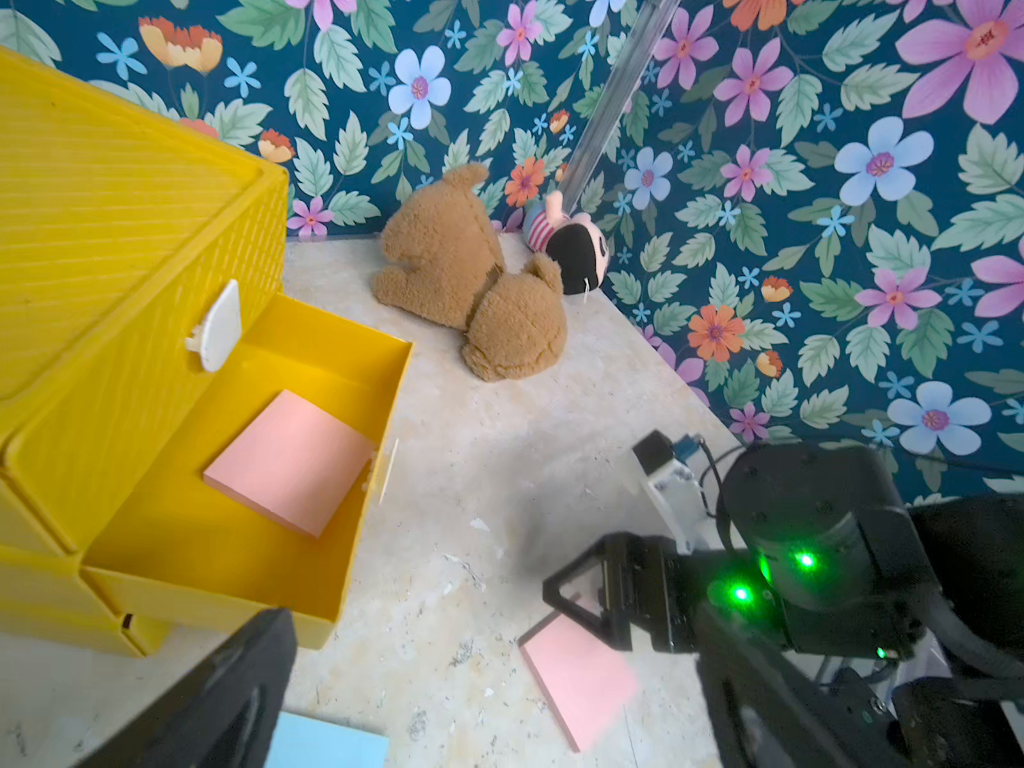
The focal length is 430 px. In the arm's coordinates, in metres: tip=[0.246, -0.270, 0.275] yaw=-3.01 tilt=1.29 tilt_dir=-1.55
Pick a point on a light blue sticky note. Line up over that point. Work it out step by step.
Light blue sticky note: at (311, 742)
Going straight down, the gripper lands: below the picture
Error right in the picture ≈ -0.025 m
Error up in the picture ≈ 0.012 m
Picture right, in the arm's axes = (cos(yaw), sin(yaw)) = (cos(-3.01), sin(-3.01)) = (-0.991, -0.131)
Picture up, in the arm's axes = (-sin(yaw), cos(yaw)) = (0.131, -0.991)
Move = error right · picture right + error up · picture up = -0.025 · (-0.991, -0.131) + 0.012 · (0.131, -0.991) = (0.026, -0.009) m
New position = tip + move = (0.246, -0.270) + (0.026, -0.009) = (0.272, -0.279) m
Length of the move = √(0.026² + (-0.009)²) = 0.028 m
Already lined up (within 0.02 m)? 0.028 ≥ 0.02, so no
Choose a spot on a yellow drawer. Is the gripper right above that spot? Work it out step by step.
Yellow drawer: at (63, 292)
Going straight down, the gripper lands: below the picture
Error right in the picture ≈ -0.150 m
Error up in the picture ≈ 0.096 m
Picture right, in the arm's axes = (cos(yaw), sin(yaw)) = (cos(-3.01), sin(-3.01)) = (-0.991, -0.131)
Picture up, in the arm's axes = (-sin(yaw), cos(yaw)) = (0.131, -0.991)
Move = error right · picture right + error up · picture up = -0.150 · (-0.991, -0.131) + 0.096 · (0.131, -0.991) = (0.161, -0.075) m
New position = tip + move = (0.246, -0.270) + (0.161, -0.075) = (0.407, -0.345) m
Length of the move = √(0.161² + (-0.075)²) = 0.178 m
Lined up (within 0.02 m)? 0.178 ≥ 0.02, so no
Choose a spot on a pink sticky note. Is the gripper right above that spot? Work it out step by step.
Pink sticky note: at (289, 468)
Going straight down, the gripper lands: below the picture
Error right in the picture ≈ -0.081 m
Error up in the picture ≈ 0.131 m
Picture right, in the arm's axes = (cos(yaw), sin(yaw)) = (cos(-3.01), sin(-3.01)) = (-0.991, -0.131)
Picture up, in the arm's axes = (-sin(yaw), cos(yaw)) = (0.131, -0.991)
Move = error right · picture right + error up · picture up = -0.081 · (-0.991, -0.131) + 0.131 · (0.131, -0.991) = (0.097, -0.119) m
New position = tip + move = (0.246, -0.270) + (0.097, -0.119) = (0.343, -0.389) m
Length of the move = √(0.097² + (-0.119)²) = 0.154 m
Lined up (within 0.02 m)? 0.154 ≥ 0.02, so no
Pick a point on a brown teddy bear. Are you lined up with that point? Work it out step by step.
Brown teddy bear: at (452, 283)
Going straight down, the gripper lands: below the picture
Error right in the picture ≈ 0.005 m
Error up in the picture ≈ 0.383 m
Picture right, in the arm's axes = (cos(yaw), sin(yaw)) = (cos(-3.01), sin(-3.01)) = (-0.991, -0.131)
Picture up, in the arm's axes = (-sin(yaw), cos(yaw)) = (0.131, -0.991)
Move = error right · picture right + error up · picture up = 0.005 · (-0.991, -0.131) + 0.383 · (0.131, -0.991) = (0.045, -0.380) m
New position = tip + move = (0.246, -0.270) + (0.045, -0.380) = (0.291, -0.650) m
Length of the move = √(0.045² + (-0.380)²) = 0.383 m
Lined up (within 0.02 m)? 0.383 ≥ 0.02, so no
